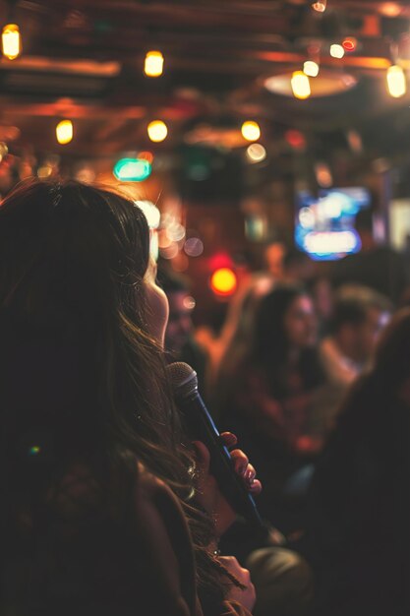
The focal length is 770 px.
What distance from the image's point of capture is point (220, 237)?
13.3 metres

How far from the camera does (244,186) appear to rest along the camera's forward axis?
40.8 ft

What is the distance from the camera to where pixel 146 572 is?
1268mm

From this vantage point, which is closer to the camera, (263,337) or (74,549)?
(74,549)

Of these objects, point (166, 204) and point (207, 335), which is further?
point (166, 204)

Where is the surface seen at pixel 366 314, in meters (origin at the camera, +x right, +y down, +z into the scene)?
(1.15, 0.05, 5.51)

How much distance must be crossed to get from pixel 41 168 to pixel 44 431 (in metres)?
4.16

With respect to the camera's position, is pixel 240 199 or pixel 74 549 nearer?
pixel 74 549

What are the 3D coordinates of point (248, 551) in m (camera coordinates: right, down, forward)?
(0.16, 0.91, 2.88)

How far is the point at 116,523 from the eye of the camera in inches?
49.6

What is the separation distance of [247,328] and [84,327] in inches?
142

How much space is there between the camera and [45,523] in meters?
1.29

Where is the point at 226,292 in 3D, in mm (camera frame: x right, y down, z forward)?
(343, -242, 12258)

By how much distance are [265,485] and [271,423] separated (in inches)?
14.4

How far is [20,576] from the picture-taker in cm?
130

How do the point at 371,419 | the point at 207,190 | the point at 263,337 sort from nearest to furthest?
1. the point at 371,419
2. the point at 263,337
3. the point at 207,190

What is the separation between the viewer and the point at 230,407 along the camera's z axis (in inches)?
167

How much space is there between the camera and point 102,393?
1.36 m

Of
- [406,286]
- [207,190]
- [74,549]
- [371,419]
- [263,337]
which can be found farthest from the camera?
[207,190]

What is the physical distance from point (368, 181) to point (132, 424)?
910 centimetres

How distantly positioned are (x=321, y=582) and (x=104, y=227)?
202 centimetres

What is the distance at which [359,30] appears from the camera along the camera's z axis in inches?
189

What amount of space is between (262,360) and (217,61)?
1918 millimetres
